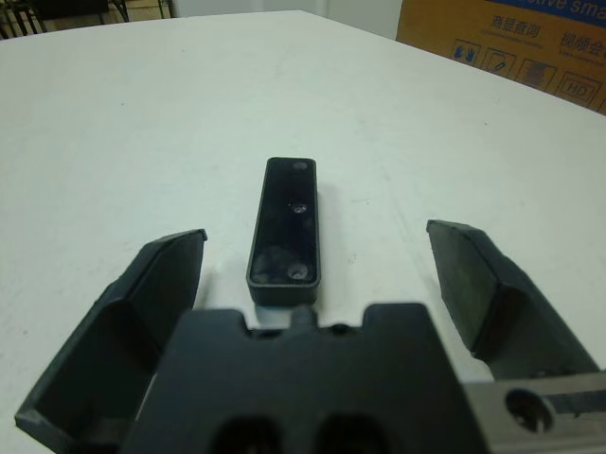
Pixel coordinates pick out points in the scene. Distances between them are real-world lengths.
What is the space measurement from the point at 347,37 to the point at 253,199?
0.440 metres

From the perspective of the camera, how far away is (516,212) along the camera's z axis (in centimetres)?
17.0

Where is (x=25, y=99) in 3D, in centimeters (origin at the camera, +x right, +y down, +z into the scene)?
(-24.9, -12.4, 23.2)

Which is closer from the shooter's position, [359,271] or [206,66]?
[359,271]

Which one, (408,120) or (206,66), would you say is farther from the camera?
(206,66)

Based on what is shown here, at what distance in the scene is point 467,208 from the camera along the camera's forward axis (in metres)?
0.169

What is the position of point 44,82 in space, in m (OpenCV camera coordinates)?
(-0.256, -0.153, 0.258)

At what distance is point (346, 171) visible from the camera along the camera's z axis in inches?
7.38

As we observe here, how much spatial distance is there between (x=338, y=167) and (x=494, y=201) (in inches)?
3.96

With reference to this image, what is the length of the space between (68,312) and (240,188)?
9.9cm

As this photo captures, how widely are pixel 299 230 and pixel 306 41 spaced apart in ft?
1.397

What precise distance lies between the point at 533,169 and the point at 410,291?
0.164 metres

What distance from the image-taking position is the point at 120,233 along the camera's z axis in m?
0.137

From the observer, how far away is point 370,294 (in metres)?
0.123

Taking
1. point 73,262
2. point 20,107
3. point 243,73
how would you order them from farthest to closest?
point 243,73, point 20,107, point 73,262

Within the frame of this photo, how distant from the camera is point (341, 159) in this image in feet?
0.646

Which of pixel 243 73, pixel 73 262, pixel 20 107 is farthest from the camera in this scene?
pixel 243 73

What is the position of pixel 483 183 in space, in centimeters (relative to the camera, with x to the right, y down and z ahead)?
(11.5, -4.0, 18.9)

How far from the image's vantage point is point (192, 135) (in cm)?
20.5

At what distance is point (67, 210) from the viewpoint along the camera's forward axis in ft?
0.476

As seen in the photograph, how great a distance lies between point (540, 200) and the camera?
18.0 centimetres

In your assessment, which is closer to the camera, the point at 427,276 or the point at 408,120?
the point at 427,276

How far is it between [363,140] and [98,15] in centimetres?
281.0
